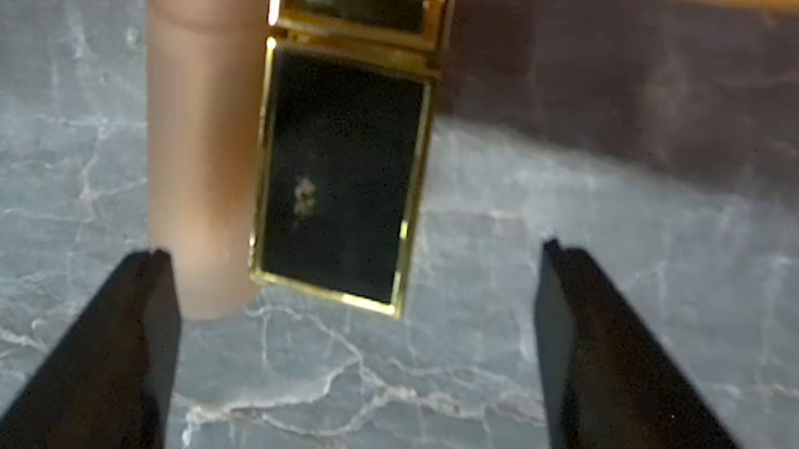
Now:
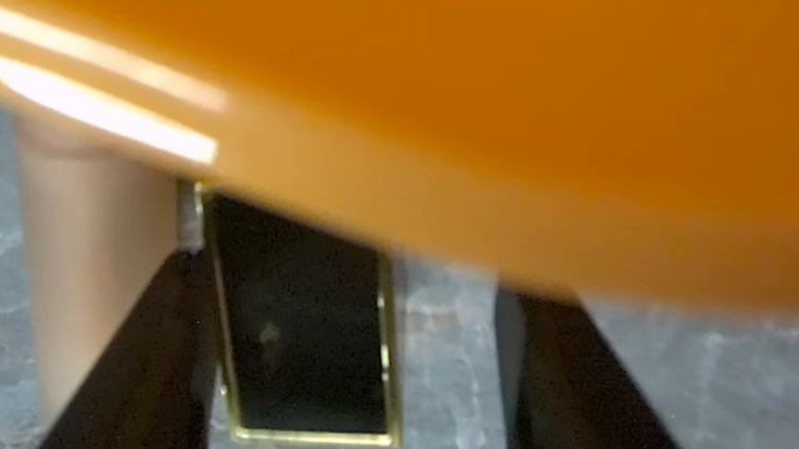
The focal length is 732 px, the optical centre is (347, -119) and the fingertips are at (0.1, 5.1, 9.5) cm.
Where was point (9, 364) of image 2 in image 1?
[109, 243]
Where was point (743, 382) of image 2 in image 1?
out of view
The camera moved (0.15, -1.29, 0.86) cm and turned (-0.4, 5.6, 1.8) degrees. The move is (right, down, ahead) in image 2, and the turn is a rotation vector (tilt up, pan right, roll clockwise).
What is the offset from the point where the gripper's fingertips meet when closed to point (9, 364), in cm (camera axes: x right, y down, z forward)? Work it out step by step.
In image 1: (109, 243)
Lens distortion: small
Corrected for the turn = (109, 243) rotated by (0.4, -5.6, -1.8) degrees = (40, 259)
Disparity in y = 259 - 364 = -105 px
Pixels from centre = 259 - (-119) = 378 px
Depth = (focal length * move down - pixels from centre * move ahead) / disparity = (732 * (-1.29) - 378 * 0.86) / (-105) = (-944.28 - 325.08) / (-105) = -1269.36 / (-105) = 12.1 cm
Right of the camera ≈ -5.6 cm
Down from the camera ≈ 7.5 cm
Offset = (right, down, depth) - fingertips = (-5.6, 7.5, 12.1) - (0.1, 5.1, 9.5) = (-5.7, 2.4, 2.6) cm
Between the fingers? no
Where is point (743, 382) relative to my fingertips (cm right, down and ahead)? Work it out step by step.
In image 1: out of view, so can't triangulate
Depth by eye ≈ 11.3 cm
Right of the camera ≈ 6.1 cm
Down from the camera ≈ 7.2 cm
Offset = (right, down, depth) - fingertips = (6.1, 7.2, 11.3) - (0.1, 5.1, 9.5) = (6.0, 2.1, 1.8) cm
Between the fingers? no
